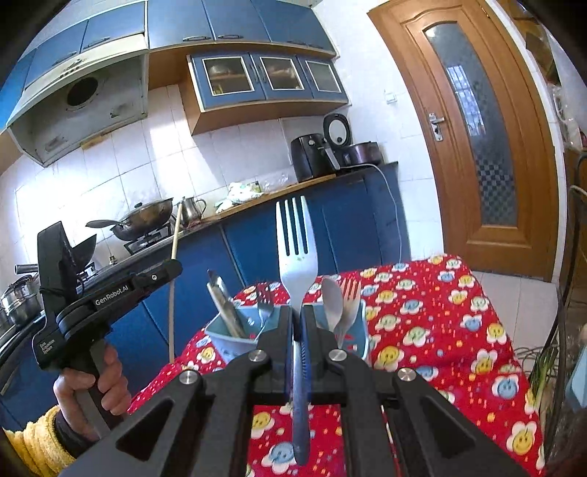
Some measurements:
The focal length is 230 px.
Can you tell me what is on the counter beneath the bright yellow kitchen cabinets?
The kitchen cabinets are blue, not yellow, and pans and black appliances are among the things on the counter.
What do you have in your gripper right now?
A large fork-like utensil
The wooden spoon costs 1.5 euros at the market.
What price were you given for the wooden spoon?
1.5 euros
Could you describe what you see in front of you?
A kitchen with blue cabinets, white tiled walls and a wooden door, where a table with a floral cloth holds a container of utensils, while a person's hand grips a black device at the left.
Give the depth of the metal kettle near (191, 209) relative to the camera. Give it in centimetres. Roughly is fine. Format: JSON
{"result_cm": 108}
